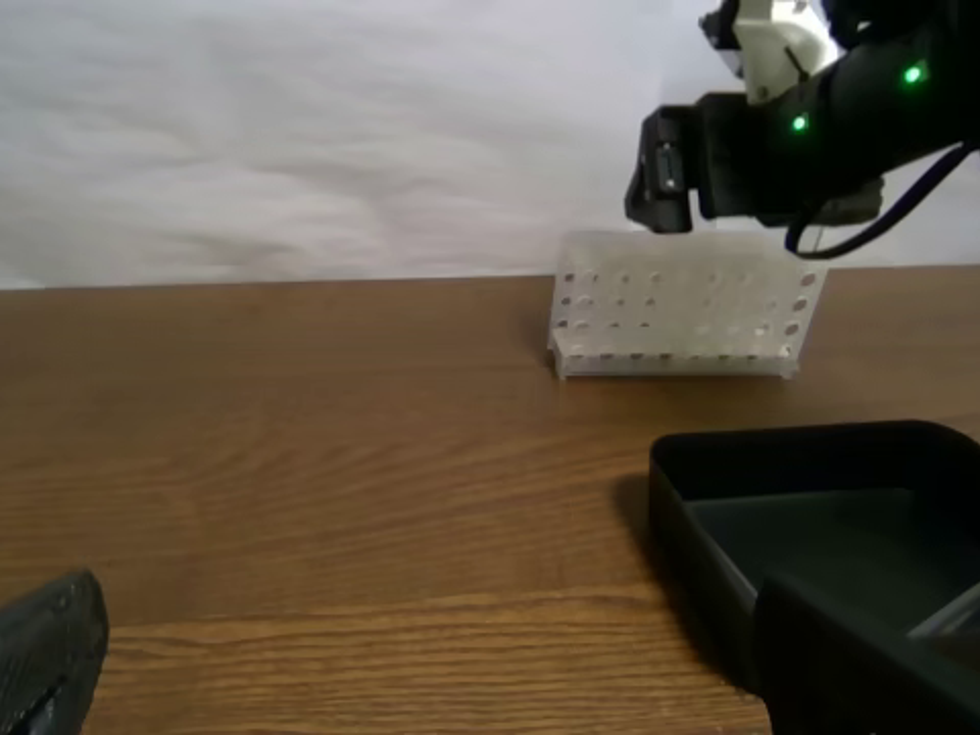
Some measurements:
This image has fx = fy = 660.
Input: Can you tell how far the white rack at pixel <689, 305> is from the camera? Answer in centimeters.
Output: 46.3cm or so.
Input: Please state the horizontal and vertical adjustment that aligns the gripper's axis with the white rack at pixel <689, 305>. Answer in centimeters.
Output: Move 17.6cm right and 9.0cm down.
